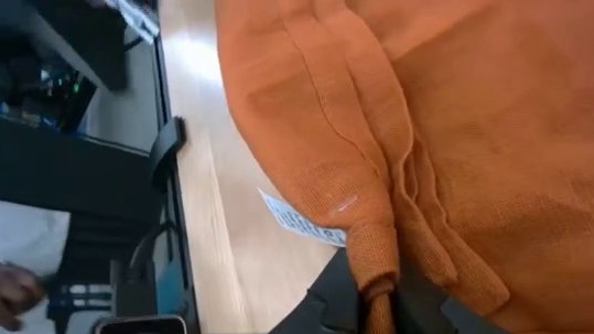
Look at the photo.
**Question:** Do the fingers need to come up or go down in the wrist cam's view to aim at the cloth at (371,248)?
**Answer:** Up

